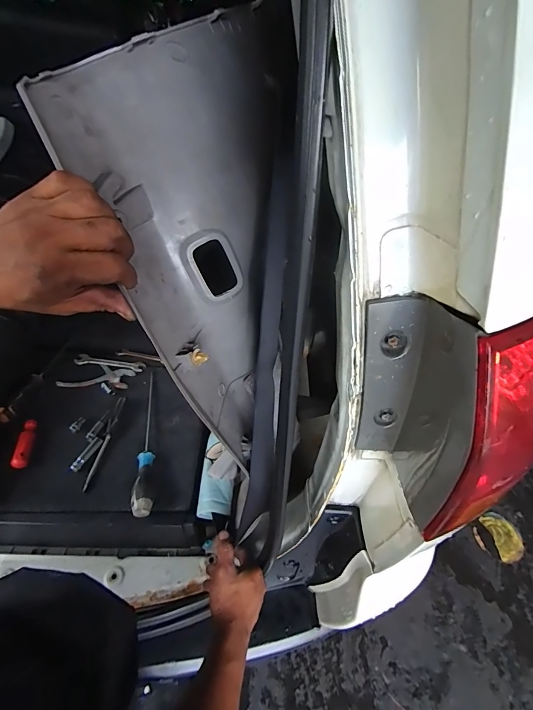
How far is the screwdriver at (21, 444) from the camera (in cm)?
61.1
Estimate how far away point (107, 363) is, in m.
0.755
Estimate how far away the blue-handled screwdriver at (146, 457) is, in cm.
64.2
